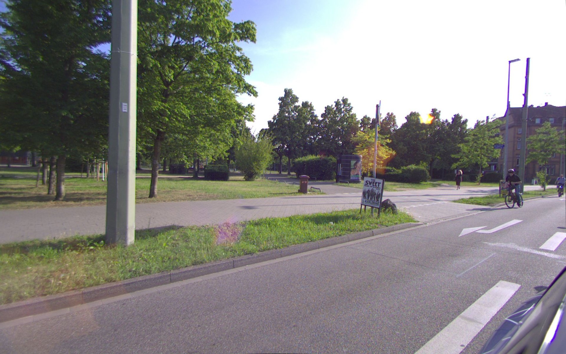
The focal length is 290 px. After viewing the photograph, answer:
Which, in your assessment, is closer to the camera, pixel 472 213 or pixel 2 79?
pixel 2 79

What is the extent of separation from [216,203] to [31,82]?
6.00 meters

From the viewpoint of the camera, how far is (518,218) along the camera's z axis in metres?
10.2

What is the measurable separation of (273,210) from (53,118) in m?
7.11

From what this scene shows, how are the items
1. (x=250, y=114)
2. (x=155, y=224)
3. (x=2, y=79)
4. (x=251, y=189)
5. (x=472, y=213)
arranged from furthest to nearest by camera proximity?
1. (x=251, y=189)
2. (x=250, y=114)
3. (x=472, y=213)
4. (x=2, y=79)
5. (x=155, y=224)

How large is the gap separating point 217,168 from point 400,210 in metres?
20.7

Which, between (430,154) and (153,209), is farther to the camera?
(430,154)

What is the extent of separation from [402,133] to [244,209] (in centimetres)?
5133

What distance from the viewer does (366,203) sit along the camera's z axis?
920 cm

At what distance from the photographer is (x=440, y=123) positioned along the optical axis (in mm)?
55378

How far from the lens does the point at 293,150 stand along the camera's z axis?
4703 cm

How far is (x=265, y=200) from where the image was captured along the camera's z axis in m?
11.3

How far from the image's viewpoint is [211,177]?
26908mm

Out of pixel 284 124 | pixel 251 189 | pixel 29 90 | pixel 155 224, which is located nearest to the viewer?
pixel 155 224

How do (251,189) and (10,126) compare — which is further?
(251,189)

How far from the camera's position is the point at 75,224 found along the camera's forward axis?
622 centimetres

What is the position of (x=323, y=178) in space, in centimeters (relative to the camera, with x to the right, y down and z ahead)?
(496, 48, 3252)

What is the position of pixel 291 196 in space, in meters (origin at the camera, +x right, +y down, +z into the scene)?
(0.53, 0.98, 13.23)

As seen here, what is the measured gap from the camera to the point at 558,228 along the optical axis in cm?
842

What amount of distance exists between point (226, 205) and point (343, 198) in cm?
606

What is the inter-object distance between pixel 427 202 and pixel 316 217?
8.15 metres

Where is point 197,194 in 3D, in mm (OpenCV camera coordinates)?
(-3579, 878, 12781)

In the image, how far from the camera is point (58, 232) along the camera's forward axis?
5.49 metres
